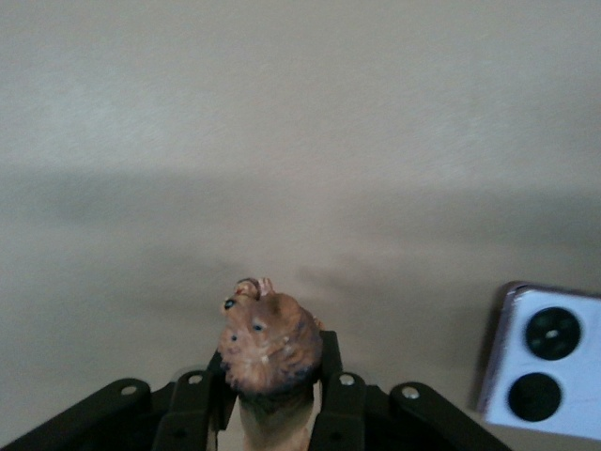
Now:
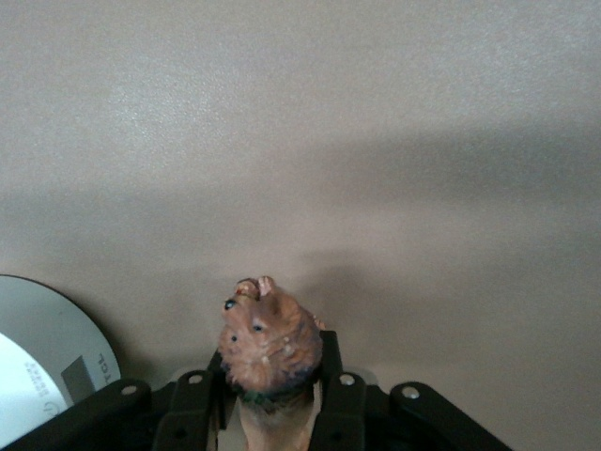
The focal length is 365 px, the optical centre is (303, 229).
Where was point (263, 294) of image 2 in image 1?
moved
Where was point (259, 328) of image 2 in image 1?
moved
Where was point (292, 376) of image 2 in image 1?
moved
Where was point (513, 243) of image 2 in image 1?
[29, 392]
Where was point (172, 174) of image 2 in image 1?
out of view
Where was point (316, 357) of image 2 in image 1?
on the gripper
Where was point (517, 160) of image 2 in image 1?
[28, 340]
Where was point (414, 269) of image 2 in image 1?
out of view
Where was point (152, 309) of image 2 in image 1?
out of view
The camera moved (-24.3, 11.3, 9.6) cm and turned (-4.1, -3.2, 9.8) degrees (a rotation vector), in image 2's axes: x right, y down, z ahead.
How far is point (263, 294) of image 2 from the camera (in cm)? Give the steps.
In image 1: it moved, so can't triangulate
Estimated depth ≈ 13.0 cm
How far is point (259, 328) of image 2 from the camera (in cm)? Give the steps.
In image 1: it moved, so can't triangulate
Estimated depth ≈ 11.6 cm
